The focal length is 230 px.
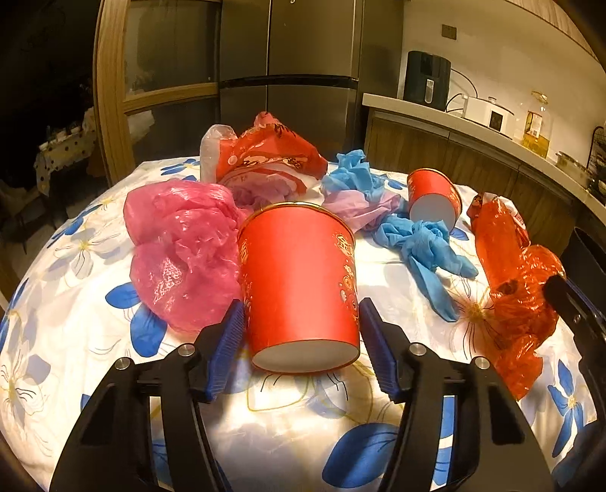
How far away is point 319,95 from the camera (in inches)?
27.73

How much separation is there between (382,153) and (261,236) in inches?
33.69

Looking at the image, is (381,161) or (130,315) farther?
(381,161)

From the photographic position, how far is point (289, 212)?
130 mm

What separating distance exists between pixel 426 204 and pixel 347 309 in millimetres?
164

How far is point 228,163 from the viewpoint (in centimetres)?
16.7

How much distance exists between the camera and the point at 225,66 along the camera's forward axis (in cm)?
83.0

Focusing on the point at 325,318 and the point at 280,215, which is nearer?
the point at 325,318

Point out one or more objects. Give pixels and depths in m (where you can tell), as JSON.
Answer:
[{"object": "flowered tablecloth", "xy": [76, 303]}, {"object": "red paper cup", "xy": [299, 280], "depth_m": 0.104}, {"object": "red printed bag", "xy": [265, 159], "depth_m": 0.199}, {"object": "pink bag", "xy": [178, 246], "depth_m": 0.116}]

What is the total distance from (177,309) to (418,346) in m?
0.117

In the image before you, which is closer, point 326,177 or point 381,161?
point 326,177

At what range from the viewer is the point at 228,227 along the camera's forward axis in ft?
0.469

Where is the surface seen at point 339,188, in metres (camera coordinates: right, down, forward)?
(0.038, -0.058, 0.223)

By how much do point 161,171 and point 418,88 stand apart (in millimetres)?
1075

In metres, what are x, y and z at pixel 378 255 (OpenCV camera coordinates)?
(0.069, 0.007, 0.202)

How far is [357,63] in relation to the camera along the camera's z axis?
23.92 inches

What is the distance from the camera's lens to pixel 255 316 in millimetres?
103

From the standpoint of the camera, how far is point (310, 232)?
0.401ft
